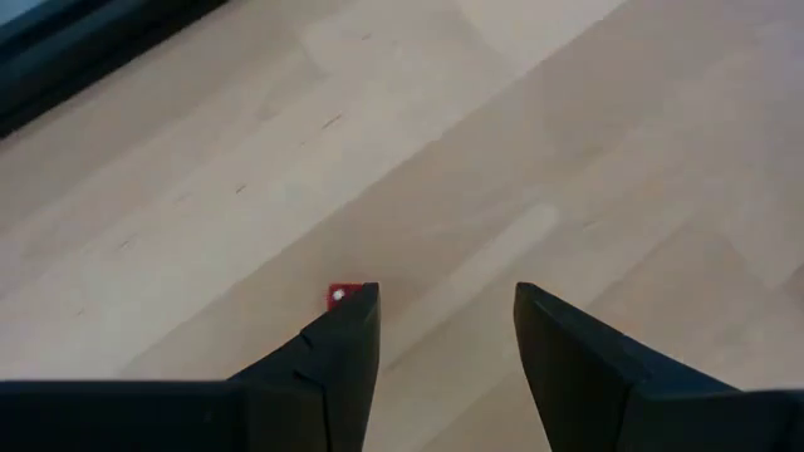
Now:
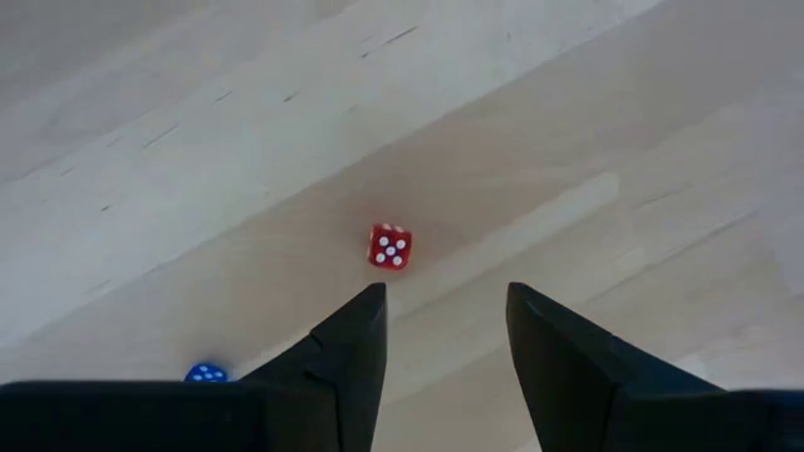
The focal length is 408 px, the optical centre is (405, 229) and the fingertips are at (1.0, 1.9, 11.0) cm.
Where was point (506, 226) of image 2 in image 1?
[461, 266]
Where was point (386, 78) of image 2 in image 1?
[325, 155]
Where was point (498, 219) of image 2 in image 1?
[451, 260]
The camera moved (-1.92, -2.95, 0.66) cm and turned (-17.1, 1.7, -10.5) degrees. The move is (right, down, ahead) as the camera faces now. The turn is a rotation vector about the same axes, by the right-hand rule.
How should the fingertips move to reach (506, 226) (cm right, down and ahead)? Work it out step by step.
In image 1: (461, 266)
Lens distortion: small
Corrected for the turn = (461, 266) rotated by (17.1, -1.7, 10.5) degrees = (453, 152)
Parallax in y = 152 - 226 = -74 px
Pixels from centre = 152 - 229 = -77 px
Depth = (focal length × move down - pixels from centre × move ahead) / parallax = (408 × (-2.95) - (-77) × 0.66) / (-74) = (-1203.6 - (-50.82)) / (-74) = -1152.78 / (-74) = 15.6 cm
Right of the camera = (x - centre x) × depth / focal length = (506 - 405) × 15.6 / 408 = 3.9 cm
Down from the camera = (y - centre y) × depth / focal length = (226 - 229) × 15.6 / 408 = -0.1 cm
From the fingertips = (right, down, depth) - fingertips = (3.9, -0.1, 15.6) - (1.0, 1.9, 11.0) = (2.9, -2.0, 4.6) cm
Between the fingers? no
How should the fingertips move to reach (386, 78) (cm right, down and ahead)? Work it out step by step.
In image 1: (325, 155)
Lens distortion: small
Corrected for the turn = (325, 155) rotated by (17.1, -1.7, 10.5) degrees = (331, 0)
Parallax in y = 0 - 78 = -78 px
Pixels from centre = 0 - 229 = -229 px
Depth = (focal length × move down - pixels from centre × move ahead) / parallax = (408 × (-2.95) - (-229) × 0.66) / (-78) = (-1203.6 - (-151.14)) / (-78) = -1052.46 / (-78) = 13.5 cm
Right of the camera = (x - centre x) × depth / focal length = (386 - 405) × 13.5 / 408 = -0.6 cm
Down from the camera = (y - centre y) × depth / focal length = (78 - 229) × 13.5 / 408 = -5.0 cm
From the fingertips = (right, down, depth) - fingertips = (-0.6, -5.0, 13.5) - (1.0, 1.9, 11.0) = (-1.6, -6.9, 2.5) cm
Between the fingers? no
